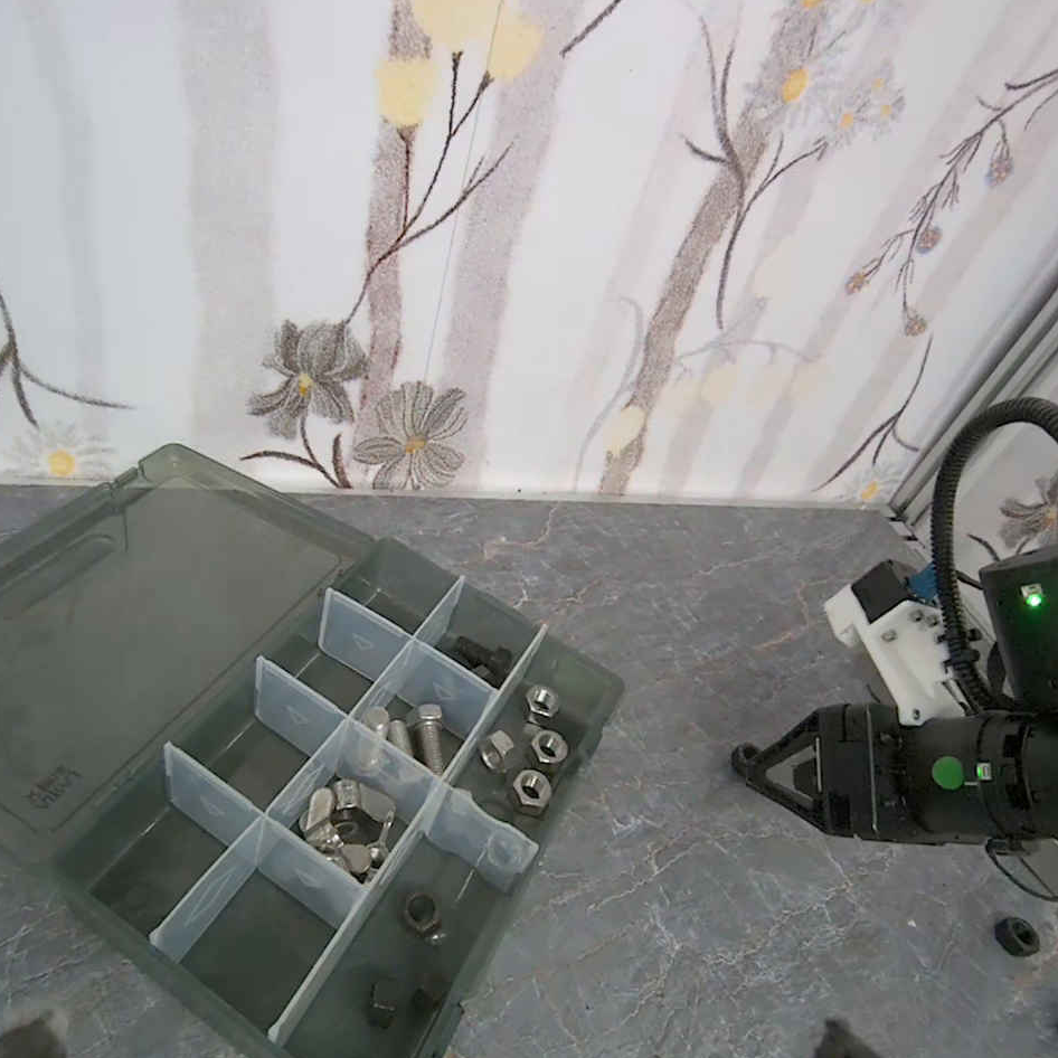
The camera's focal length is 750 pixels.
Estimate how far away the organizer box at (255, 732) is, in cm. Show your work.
True size ≈ 40.0 cm
Edge pixels: (6, 541), (504, 924)
Size in the image = √((504 − 6)² + (924 − 541)²) = 628 px
Depth = focal length × true size / size in the image = 750 × 40.0 / 628 = 47.8 cm
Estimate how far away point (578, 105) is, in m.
0.52
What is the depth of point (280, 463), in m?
0.64
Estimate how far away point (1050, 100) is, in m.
0.60
